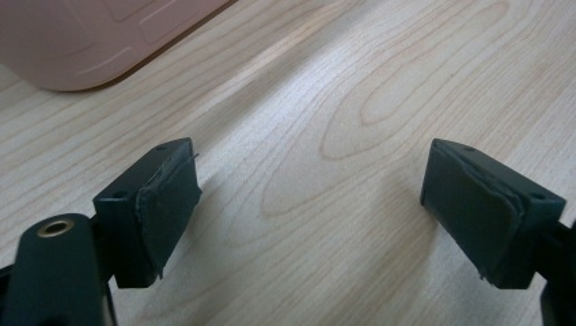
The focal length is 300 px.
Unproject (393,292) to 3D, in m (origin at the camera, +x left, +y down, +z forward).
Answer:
(-0.032, 0.040, 0.090)

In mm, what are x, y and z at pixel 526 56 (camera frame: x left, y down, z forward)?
(-105, -47, 129)

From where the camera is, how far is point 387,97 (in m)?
0.119

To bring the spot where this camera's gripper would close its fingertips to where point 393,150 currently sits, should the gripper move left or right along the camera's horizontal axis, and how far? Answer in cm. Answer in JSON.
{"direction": "right", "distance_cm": 2.9}

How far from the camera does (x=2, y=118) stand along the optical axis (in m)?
0.114

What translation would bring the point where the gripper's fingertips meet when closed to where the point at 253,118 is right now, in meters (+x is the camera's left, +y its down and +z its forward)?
(0.023, -0.019, 0.003)

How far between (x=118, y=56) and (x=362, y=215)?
0.354 ft

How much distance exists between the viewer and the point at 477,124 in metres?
0.115

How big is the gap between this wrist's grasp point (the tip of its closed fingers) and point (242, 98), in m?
0.040

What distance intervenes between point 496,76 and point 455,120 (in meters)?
0.032

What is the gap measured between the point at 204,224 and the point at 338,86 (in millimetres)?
75

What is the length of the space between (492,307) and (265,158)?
0.086 metres

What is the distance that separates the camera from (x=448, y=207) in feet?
0.255

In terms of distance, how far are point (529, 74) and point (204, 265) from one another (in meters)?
0.151

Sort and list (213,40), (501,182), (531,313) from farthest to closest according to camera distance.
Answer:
(213,40), (531,313), (501,182)

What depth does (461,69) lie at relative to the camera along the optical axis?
126mm

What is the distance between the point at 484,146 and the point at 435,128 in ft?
0.062

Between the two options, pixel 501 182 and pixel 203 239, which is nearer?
pixel 501 182

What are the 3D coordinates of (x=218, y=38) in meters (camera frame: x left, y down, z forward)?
(0.031, -0.056, 0.132)

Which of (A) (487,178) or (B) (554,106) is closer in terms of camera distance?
(A) (487,178)

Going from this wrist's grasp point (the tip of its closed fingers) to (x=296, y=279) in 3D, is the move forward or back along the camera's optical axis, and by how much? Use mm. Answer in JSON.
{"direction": "back", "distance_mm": 21}

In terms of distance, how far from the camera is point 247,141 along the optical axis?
11.0 centimetres

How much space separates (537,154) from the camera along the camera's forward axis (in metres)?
0.110

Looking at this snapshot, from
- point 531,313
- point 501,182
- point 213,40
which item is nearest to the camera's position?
point 501,182

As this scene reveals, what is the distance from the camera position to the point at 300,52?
129mm

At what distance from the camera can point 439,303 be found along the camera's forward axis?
0.291ft

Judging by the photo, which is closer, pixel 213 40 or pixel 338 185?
pixel 338 185
